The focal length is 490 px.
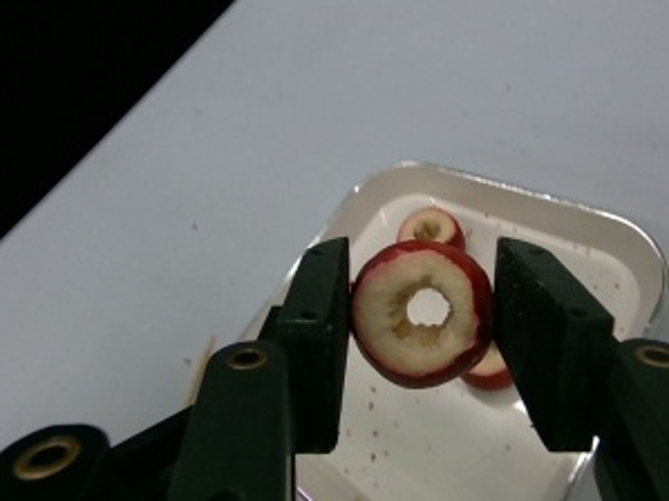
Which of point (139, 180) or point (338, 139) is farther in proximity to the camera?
point (139, 180)

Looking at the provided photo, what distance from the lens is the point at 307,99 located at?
0.36 meters

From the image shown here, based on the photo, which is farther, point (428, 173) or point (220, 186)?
point (220, 186)

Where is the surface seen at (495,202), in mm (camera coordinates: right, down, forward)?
(74, -22, 217)

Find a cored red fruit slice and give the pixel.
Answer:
(419, 327)

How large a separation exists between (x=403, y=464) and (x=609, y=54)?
0.23 m

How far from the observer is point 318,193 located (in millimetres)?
296

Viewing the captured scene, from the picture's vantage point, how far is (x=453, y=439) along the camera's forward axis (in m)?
0.18

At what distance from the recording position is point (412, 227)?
219mm

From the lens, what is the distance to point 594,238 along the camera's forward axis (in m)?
0.19

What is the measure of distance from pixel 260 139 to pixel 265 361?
1.018 ft

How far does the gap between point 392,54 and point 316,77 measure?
0.209 feet

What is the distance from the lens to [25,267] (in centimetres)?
42.0

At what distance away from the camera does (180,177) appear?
0.38 metres

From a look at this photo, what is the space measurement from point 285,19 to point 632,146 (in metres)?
0.35

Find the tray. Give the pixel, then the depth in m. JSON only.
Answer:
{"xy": [627, 251], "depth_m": 0.177}

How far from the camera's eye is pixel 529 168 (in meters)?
0.23

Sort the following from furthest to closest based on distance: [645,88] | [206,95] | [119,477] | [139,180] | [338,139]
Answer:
[206,95]
[139,180]
[338,139]
[645,88]
[119,477]

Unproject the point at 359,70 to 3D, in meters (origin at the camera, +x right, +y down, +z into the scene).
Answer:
(0.018, -0.130, 0.349)
